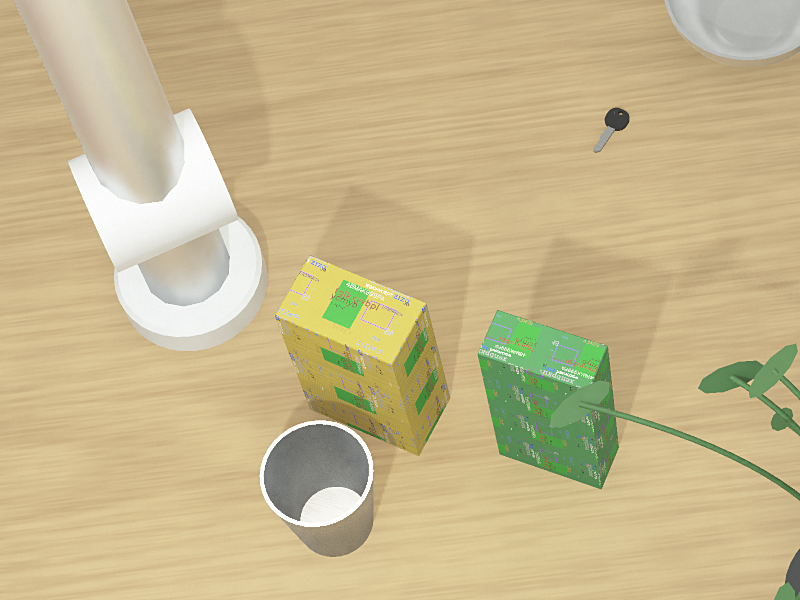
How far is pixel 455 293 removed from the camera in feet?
6.53

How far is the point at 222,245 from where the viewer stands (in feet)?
6.44

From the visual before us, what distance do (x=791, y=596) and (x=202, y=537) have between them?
55.2 centimetres

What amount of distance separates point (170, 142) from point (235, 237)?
208mm

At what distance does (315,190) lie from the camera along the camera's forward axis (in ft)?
6.73

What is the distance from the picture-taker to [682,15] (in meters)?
2.06

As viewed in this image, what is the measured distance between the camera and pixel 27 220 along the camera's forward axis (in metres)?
2.07

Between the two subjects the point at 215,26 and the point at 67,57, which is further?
the point at 215,26

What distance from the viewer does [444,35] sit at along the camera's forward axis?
2.10 metres

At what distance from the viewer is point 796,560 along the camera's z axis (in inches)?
68.97

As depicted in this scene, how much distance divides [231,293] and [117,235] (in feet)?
0.54

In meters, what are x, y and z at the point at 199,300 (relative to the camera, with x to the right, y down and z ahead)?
(-0.162, 0.000, 1.973)

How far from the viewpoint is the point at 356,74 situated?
2.10m

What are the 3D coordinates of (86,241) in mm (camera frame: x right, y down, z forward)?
(-264, -49, 2056)

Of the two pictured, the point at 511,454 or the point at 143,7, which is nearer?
the point at 511,454

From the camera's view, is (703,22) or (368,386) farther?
(703,22)

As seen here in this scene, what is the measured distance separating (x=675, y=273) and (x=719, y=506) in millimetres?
205

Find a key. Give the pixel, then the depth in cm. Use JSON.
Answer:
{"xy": [612, 126], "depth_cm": 204.0}
